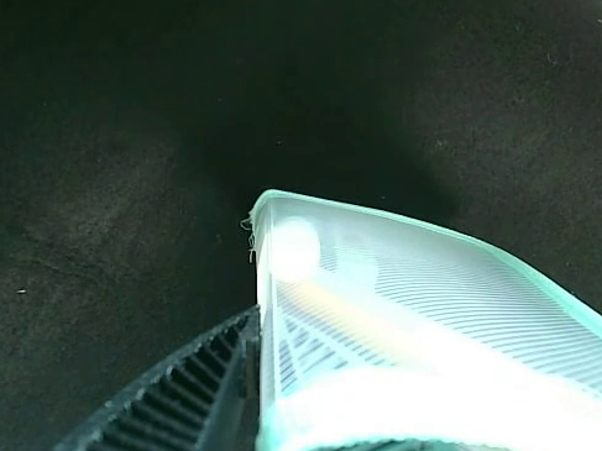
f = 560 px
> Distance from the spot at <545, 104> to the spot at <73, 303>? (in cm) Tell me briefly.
Straight-line distance, the spot at <73, 303> to the spot at <545, 104>: 19.4cm.
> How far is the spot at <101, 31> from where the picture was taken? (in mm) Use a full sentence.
The spot at <101, 31> lies at roughly 202mm from the camera.
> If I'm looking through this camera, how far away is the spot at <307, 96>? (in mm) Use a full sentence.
The camera sees the spot at <307, 96> at a depth of 209mm.
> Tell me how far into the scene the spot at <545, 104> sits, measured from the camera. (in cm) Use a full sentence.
The spot at <545, 104> has a depth from the camera of 21.4cm.
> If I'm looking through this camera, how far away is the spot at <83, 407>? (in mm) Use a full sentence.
The z-distance from the camera to the spot at <83, 407> is 215mm.
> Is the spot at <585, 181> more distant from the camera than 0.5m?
no
